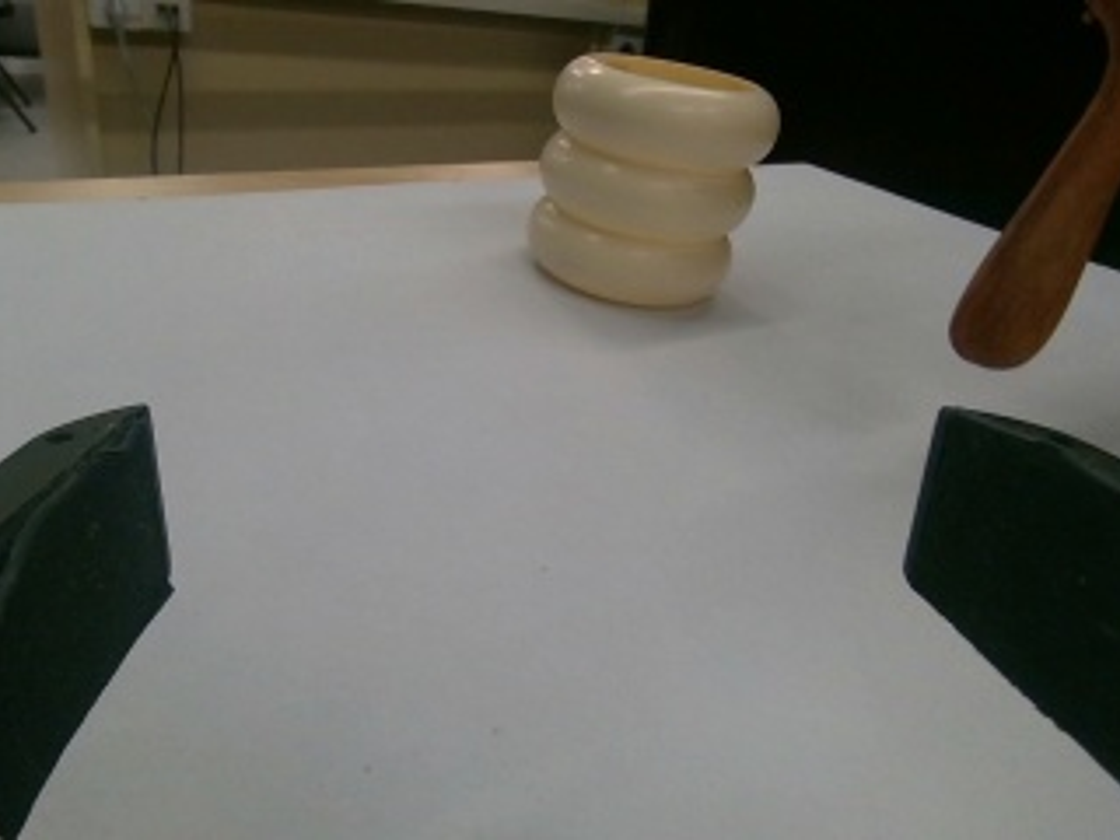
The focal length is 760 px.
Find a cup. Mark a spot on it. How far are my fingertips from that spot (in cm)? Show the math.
Where the fingertips would meet: pixel (523, 434), depth ≈ 11.2 cm
Cup: pixel (656, 180), depth ≈ 33.4 cm
Forward = object depth - fingertip depth = 33.4 - 11.2 = 22.2 cm
Right of the fingertips ≈ 7.8 cm
Down from the fingertips ≈ -10.8 cm
Total distance = √(forward² + right² + down²) = √(22.2² + 7.8² + (-10.8)²) = 25.9 cm
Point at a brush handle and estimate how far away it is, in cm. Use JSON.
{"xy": [1072, 194], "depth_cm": 23.8}
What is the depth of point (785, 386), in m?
0.32
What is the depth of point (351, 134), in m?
1.63
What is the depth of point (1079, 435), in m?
0.32
